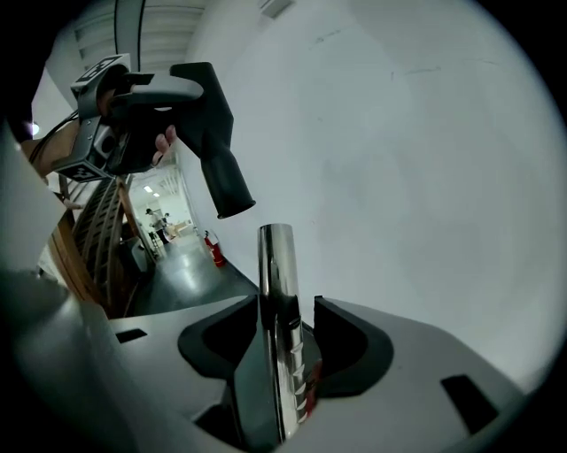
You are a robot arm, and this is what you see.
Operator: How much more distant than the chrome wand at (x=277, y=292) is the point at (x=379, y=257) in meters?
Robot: 0.16m
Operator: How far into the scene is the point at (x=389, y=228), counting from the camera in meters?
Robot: 0.22m
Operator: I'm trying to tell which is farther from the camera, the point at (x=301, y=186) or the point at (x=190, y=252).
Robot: The point at (x=190, y=252)
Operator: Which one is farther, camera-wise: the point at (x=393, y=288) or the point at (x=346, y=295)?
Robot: The point at (x=346, y=295)
